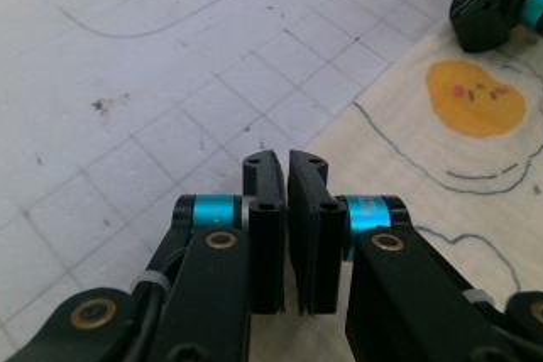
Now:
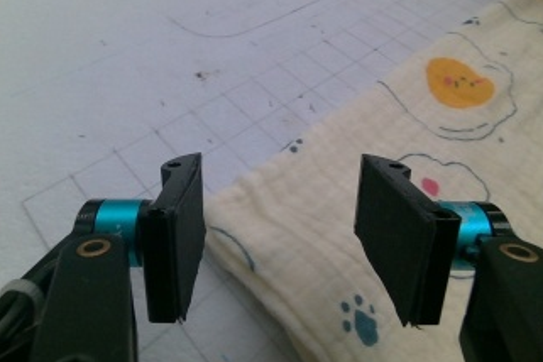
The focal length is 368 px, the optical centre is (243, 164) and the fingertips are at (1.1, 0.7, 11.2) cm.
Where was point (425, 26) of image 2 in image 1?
out of view
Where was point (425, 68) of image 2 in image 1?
[425, 74]
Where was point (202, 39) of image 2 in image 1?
[107, 43]
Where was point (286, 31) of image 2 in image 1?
[231, 18]
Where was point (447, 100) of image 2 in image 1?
[459, 123]
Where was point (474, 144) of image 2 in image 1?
[497, 200]
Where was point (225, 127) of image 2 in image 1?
[132, 195]
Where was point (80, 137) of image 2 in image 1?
out of view
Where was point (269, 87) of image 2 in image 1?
[201, 116]
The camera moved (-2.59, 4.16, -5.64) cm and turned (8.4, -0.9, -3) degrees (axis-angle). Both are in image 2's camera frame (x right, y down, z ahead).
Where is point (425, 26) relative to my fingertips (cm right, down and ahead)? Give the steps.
Same point in image 1: out of view, so can't triangulate
Depth by eye: about 24.7 cm
Right of the camera: about 12.3 cm
Down from the camera: about -9.4 cm
From the fingertips = (right, down, depth) - fingertips = (12.3, -9.4, 24.7) - (1.1, 0.7, 11.2) = (11.2, -10.1, 13.5) cm
Would the fingertips close on that exact spot? no
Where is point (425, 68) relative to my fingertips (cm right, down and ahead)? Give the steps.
Same point in image 1: (425, 74)
Lens distortion: small
With the camera's turn undone = (425, 74) rotated by (-8.4, 0.9, 3) degrees = (431, 139)
Disparity in y = 139 - 68 = 71 px
Pixels from centre = 139 - 164 = -25 px
Depth = (focal length * move down - pixels from centre * move ahead) / disparity = (368 * 4.16 - (-25) * (-5.64)) / 71 = (1530.88 - 141) / 71 = 1389.88 / 71 = 19.6 cm
Right of the camera = (x - centre x) * depth / focal length = (425 - 243) * 19.6 / 368 = 9.7 cm
Down from the camera = (y - centre y) * depth / focal length = (68 - 164) * 19.6 / 368 = -5.1 cm
From the fingertips = (right, down, depth) - fingertips = (9.7, -5.1, 19.6) - (1.1, 0.7, 11.2) = (8.6, -5.8, 8.4) cm
Would the fingertips close on that exact spot? no
